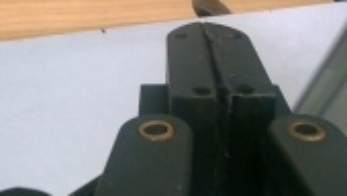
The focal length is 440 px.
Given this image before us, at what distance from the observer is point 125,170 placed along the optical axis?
0.214ft

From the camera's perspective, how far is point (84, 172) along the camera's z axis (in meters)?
0.213

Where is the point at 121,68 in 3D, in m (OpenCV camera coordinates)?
(-0.031, -0.018, 0.265)

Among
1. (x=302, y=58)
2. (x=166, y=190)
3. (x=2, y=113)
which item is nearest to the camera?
(x=166, y=190)

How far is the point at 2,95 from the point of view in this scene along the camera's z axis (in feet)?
0.694

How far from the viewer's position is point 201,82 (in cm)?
8.9

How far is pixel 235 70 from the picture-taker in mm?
94

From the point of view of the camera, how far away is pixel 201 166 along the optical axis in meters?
0.085

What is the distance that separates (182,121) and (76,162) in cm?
14.7

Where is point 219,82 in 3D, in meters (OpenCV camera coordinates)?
(0.009, -0.003, 0.090)

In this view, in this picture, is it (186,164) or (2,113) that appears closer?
(186,164)

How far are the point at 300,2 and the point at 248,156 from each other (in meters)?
0.457

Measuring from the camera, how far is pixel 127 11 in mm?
336

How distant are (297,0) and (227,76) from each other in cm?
44.7

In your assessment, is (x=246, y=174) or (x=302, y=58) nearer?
(x=246, y=174)

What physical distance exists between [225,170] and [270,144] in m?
0.015

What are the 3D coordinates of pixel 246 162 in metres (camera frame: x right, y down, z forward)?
(0.014, 0.012, 0.086)

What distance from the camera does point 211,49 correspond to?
4.23 inches

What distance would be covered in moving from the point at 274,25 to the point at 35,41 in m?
0.236

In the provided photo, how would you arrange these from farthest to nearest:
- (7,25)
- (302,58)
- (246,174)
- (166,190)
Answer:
(302,58) > (7,25) > (246,174) > (166,190)

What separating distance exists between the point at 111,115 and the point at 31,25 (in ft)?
0.284

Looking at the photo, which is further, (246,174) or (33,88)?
(33,88)

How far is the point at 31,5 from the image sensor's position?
0.933 feet
